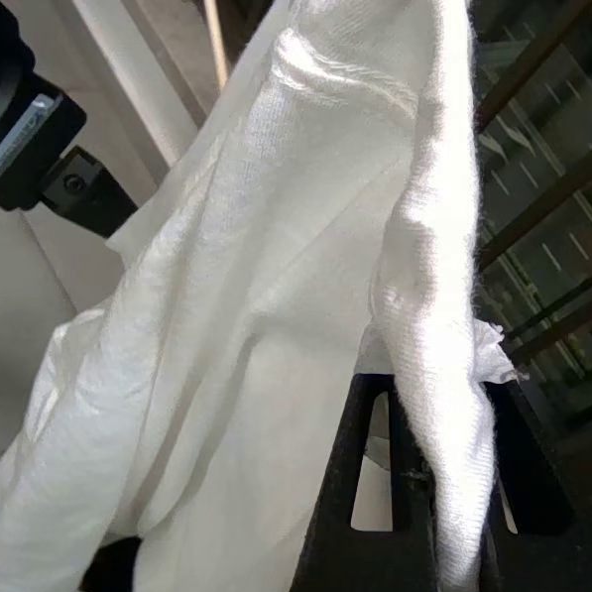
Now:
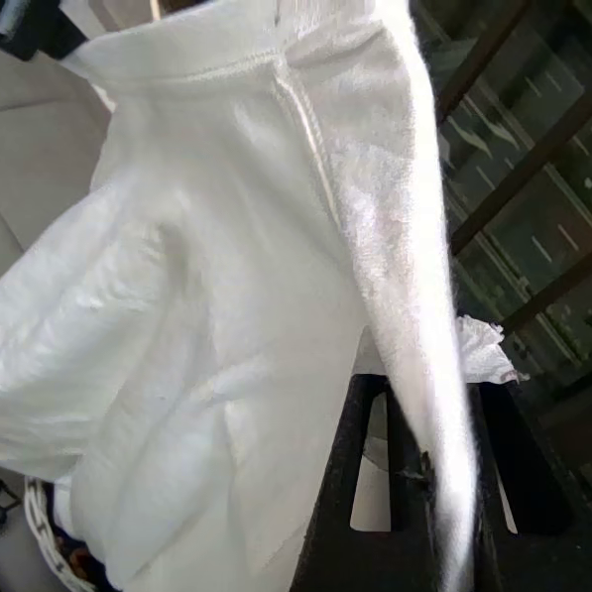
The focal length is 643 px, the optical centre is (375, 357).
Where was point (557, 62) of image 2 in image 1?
[591, 87]
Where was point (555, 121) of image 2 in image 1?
[587, 151]
